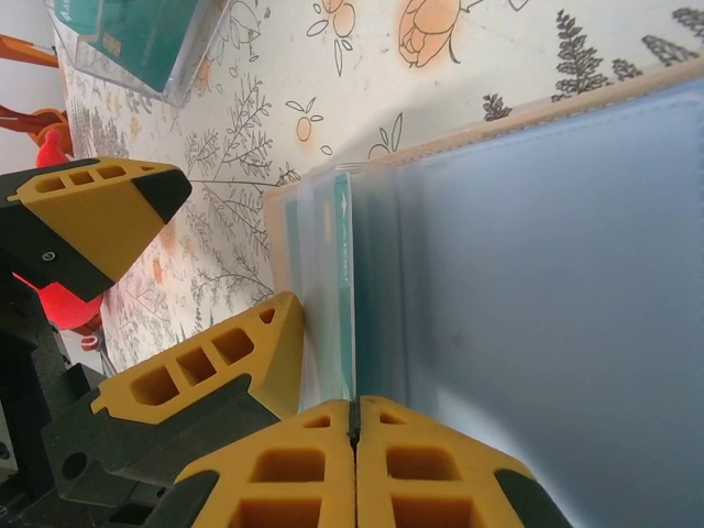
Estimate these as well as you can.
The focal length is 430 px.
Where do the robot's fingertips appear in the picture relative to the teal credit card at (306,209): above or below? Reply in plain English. In the picture, the robot's fingertips are below the teal credit card at (306,209).
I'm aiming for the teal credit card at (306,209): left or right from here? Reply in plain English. I'm going with left.
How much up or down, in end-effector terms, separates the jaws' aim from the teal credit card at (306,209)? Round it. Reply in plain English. 1 inch up in the tool frame.
